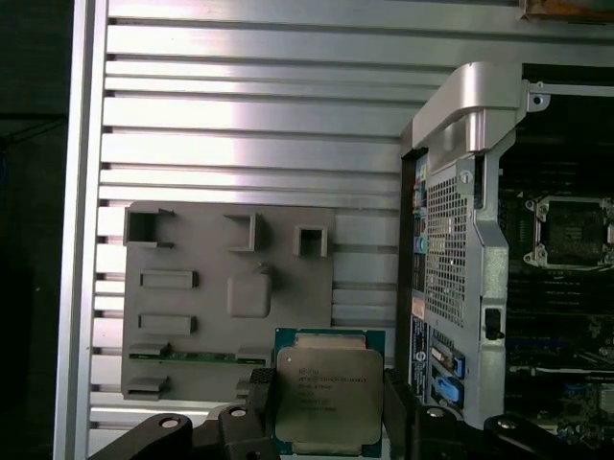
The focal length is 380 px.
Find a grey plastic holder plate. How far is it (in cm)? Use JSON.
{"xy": [177, 278], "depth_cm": 39.2}
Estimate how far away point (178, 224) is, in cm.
40.3
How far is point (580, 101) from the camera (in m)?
0.255
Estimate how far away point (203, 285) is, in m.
0.400
